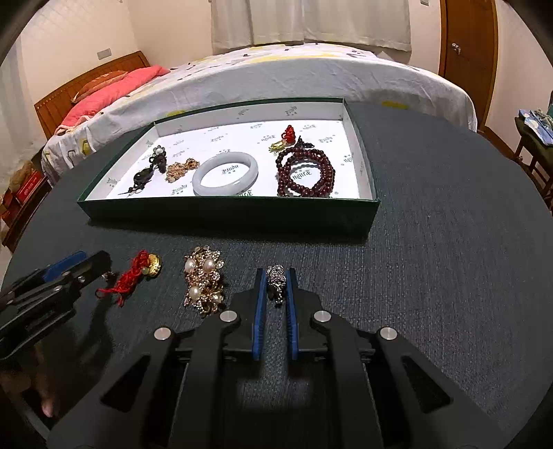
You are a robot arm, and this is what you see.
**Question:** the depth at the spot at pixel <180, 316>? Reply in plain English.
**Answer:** I'd estimate 12.3cm.

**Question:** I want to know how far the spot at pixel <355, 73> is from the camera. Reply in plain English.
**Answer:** Roughly 37.0cm from the viewpoint.

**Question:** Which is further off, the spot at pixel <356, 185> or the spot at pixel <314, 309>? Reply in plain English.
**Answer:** That's the spot at pixel <356, 185>.

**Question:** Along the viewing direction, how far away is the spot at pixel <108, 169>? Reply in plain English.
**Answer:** That's 23.2cm.

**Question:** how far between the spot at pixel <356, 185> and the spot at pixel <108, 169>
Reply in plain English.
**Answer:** Just about 32.5cm.

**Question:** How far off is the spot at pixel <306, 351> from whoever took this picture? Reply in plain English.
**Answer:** 6.2cm from the camera.

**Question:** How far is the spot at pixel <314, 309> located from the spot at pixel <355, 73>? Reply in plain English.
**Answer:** roughly 50.0cm

